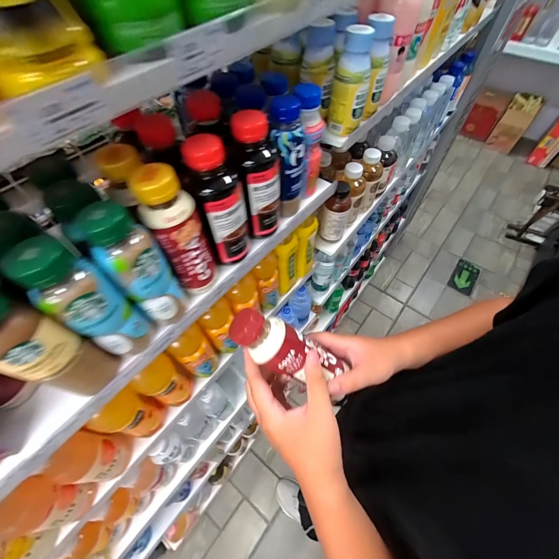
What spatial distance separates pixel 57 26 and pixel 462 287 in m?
2.17

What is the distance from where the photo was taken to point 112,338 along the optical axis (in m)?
0.28

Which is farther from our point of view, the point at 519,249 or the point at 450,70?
the point at 519,249

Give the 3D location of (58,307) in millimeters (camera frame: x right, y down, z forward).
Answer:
(-185, 24, 225)

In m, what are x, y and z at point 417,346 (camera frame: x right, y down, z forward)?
(0.195, 0.094, 0.379)

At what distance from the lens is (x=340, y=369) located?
33.8 centimetres

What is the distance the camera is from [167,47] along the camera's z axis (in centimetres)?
18.6

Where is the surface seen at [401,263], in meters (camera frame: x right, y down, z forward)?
(0.866, -0.114, 1.921)

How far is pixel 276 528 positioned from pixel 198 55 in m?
1.58

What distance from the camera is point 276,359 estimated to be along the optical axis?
290 mm

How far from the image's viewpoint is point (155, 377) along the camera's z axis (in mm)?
396

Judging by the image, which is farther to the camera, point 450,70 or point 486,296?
point 486,296

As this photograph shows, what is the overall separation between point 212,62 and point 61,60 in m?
0.10

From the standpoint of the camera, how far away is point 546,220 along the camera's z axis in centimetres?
205.0

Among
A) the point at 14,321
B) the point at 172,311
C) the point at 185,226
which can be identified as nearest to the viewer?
the point at 14,321

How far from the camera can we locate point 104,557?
579mm

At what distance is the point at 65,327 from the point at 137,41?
23.3cm

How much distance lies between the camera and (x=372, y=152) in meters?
0.63

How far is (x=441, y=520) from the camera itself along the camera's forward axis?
23.5 cm

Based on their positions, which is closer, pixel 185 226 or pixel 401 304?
pixel 185 226

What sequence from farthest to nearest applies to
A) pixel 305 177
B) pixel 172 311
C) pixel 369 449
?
pixel 305 177 → pixel 369 449 → pixel 172 311

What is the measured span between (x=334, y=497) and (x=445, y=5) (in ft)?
2.79

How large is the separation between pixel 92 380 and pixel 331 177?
620 millimetres
